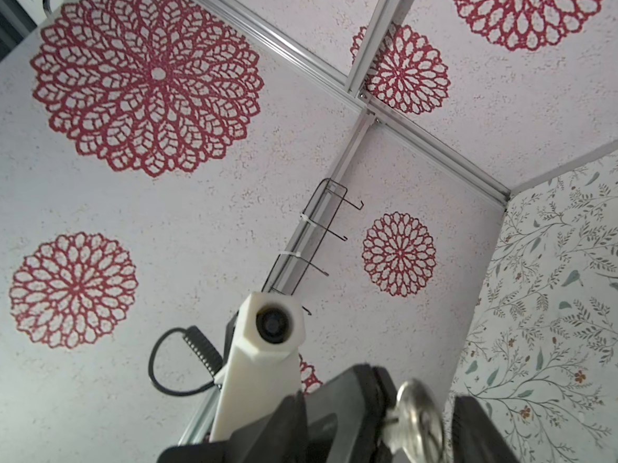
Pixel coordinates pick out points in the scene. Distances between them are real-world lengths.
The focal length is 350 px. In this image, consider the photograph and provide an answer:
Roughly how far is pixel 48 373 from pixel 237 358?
561 millimetres

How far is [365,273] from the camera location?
71.8cm

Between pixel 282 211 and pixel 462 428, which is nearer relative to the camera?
pixel 462 428

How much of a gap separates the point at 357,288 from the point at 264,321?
517 millimetres

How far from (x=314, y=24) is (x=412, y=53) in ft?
0.68

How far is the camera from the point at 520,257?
57.9 centimetres

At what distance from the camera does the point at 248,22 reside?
0.75m

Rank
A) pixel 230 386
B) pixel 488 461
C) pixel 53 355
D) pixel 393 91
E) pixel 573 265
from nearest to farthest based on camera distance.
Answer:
pixel 488 461
pixel 230 386
pixel 573 265
pixel 53 355
pixel 393 91

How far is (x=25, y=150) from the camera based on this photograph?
677 mm

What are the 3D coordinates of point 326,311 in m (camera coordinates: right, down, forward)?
(0.041, 0.144, 0.696)

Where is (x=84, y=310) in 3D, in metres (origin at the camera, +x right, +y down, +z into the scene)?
(-0.344, 0.116, 0.648)

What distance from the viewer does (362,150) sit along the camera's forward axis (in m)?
0.76

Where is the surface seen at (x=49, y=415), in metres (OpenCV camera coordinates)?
(-0.369, 0.251, 0.617)

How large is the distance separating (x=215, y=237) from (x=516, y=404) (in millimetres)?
553

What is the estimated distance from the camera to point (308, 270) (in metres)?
0.70

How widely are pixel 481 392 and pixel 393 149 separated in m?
0.49

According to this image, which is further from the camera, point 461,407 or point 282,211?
point 282,211

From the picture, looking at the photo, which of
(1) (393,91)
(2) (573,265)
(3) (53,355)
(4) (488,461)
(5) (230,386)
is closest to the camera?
(4) (488,461)

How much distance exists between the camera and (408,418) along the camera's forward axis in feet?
0.30

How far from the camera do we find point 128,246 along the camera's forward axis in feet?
2.20

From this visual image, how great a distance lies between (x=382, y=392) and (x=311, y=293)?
593 mm

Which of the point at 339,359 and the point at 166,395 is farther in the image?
the point at 339,359

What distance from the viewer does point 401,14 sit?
0.55m
